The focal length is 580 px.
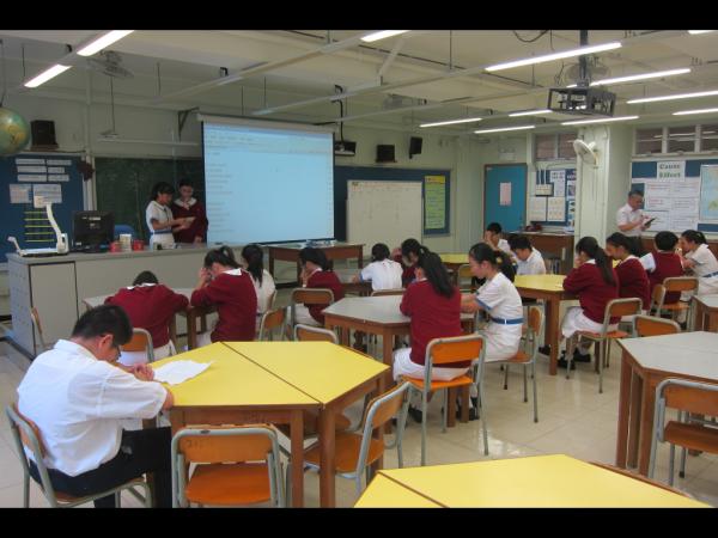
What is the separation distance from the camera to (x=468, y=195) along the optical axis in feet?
40.7

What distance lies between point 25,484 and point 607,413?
12.0 feet

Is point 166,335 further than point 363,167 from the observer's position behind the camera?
No

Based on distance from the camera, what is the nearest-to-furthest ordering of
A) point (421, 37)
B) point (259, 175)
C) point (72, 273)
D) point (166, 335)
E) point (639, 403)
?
point (639, 403) < point (166, 335) < point (72, 273) < point (421, 37) < point (259, 175)

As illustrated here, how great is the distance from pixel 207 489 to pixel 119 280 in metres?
4.04

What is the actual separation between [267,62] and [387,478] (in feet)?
16.3

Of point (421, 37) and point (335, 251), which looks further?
point (335, 251)

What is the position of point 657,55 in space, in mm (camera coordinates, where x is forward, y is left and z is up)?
(7535, -3862, 2763)

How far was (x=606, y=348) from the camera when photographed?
213 inches

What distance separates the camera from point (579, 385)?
487 centimetres

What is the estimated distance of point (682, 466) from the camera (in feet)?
10.7

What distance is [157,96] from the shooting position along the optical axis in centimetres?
787

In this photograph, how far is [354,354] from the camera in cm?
302

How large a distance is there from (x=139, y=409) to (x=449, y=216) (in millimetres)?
10482

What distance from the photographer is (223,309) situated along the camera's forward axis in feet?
13.7

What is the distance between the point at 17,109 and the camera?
6953 millimetres

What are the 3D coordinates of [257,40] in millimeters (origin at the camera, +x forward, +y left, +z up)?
(5832, 1012, 2294)

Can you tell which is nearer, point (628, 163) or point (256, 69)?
point (256, 69)

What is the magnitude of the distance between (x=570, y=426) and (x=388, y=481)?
2651mm

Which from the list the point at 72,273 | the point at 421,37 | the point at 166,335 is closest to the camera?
the point at 166,335

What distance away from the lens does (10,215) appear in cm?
701

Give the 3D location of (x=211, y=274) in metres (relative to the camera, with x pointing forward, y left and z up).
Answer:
(4.49, 1.14, -0.04)

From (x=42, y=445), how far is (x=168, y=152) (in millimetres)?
6651
